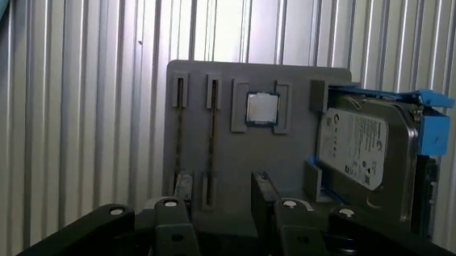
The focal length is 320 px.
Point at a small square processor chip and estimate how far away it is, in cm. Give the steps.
Location: (262, 108)
Endpoints: (260, 125), (263, 93)
Size in pixels = √((263 - 260)² + (125 - 93)²) = 32 px
Actual size ≈ 3.5 cm
Distance = focal length · actual size / size in pixels = 320 · 3.5 / 32 = 35.0 cm
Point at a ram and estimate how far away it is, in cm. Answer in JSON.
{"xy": [212, 138], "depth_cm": 35.3}
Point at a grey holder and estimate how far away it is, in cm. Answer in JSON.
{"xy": [295, 78], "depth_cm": 35.3}
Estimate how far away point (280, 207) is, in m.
0.112
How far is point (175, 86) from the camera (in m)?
0.331
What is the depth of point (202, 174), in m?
0.354
